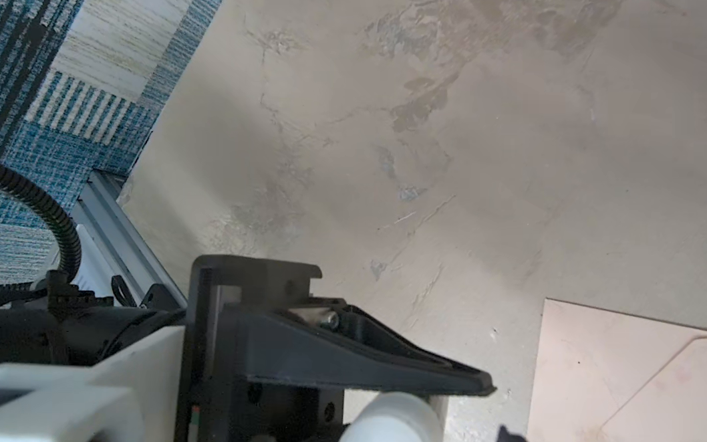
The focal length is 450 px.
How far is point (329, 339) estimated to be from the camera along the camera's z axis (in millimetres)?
146

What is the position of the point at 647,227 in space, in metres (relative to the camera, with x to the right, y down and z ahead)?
(0.209, 0.004, 0.304)

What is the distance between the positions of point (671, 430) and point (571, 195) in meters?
0.16

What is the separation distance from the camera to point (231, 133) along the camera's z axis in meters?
0.54

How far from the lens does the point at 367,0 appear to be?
0.46 m

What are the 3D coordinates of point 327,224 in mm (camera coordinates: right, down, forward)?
(-24, 2, 449)

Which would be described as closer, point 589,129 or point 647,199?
point 647,199

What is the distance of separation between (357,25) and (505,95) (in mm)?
178

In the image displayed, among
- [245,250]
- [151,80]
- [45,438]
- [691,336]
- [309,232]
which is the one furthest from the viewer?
[151,80]

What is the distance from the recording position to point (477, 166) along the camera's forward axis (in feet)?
1.23

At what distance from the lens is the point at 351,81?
0.46 metres

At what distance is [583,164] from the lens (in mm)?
331

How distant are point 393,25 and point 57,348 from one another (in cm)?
37.1

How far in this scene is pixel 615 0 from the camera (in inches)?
13.06

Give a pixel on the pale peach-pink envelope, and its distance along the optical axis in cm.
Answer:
(629, 440), 29.4 cm

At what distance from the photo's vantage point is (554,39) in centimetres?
35.3

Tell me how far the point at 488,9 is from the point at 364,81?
0.13 meters
